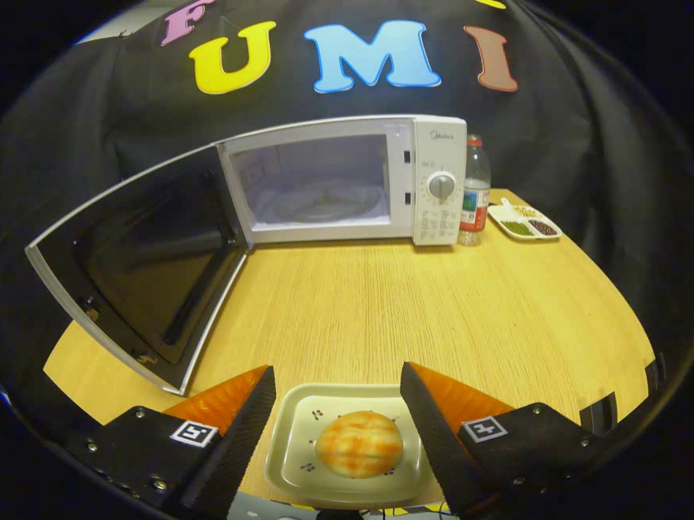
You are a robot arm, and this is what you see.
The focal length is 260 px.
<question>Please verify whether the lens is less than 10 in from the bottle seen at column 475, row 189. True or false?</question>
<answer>false</answer>
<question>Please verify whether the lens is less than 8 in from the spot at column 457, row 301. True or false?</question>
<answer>false</answer>
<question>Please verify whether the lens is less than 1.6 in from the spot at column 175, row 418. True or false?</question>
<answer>false</answer>
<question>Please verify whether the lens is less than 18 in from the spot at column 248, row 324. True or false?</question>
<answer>true</answer>
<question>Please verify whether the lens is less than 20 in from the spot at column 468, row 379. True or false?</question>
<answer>true</answer>
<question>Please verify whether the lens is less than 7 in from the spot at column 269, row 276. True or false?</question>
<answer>false</answer>
